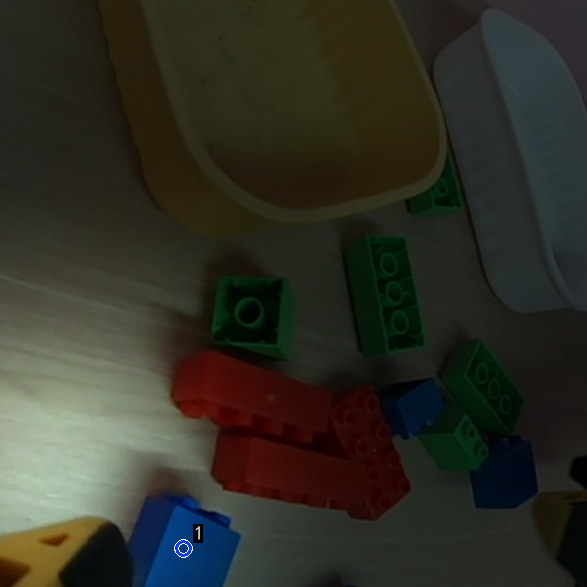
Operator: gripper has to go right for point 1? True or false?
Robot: false
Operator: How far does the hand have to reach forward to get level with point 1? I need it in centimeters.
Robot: 6.2 centimeters
